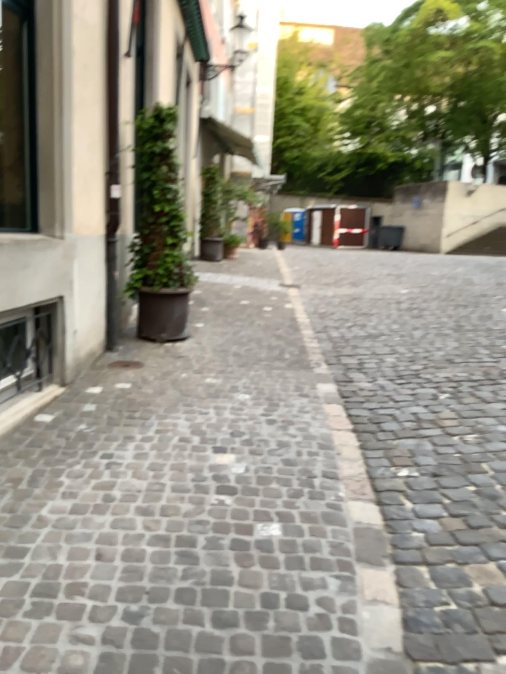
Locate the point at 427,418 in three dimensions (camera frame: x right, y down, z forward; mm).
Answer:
(1160, 562, 3730)

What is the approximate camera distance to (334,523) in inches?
98.0

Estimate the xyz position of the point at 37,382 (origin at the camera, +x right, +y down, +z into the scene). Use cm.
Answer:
(-148, 32, 379)

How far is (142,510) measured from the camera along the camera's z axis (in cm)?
248

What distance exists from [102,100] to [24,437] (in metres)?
2.71

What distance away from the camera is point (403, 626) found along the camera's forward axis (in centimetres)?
192

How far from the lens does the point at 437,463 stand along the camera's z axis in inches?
122

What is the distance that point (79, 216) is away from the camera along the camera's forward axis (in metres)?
3.90

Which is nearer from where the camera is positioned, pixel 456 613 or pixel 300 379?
pixel 456 613

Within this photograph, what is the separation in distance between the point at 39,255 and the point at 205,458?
1.58m

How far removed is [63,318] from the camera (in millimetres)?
3846

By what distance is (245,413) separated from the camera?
11.9 ft

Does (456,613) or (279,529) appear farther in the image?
(279,529)

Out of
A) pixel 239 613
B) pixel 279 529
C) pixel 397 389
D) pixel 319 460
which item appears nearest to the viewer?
pixel 239 613

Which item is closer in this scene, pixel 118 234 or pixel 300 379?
pixel 300 379

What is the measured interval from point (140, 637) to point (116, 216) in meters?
3.69

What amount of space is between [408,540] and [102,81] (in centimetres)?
392

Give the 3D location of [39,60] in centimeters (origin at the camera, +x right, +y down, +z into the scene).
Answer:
(-137, -175, 354)

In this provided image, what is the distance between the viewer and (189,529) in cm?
237

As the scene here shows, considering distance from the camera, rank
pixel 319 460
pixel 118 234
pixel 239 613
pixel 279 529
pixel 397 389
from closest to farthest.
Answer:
pixel 239 613
pixel 279 529
pixel 319 460
pixel 397 389
pixel 118 234

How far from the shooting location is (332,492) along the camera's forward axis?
9.06 ft

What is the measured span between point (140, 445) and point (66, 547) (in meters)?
0.94

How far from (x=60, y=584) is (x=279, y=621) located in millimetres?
791
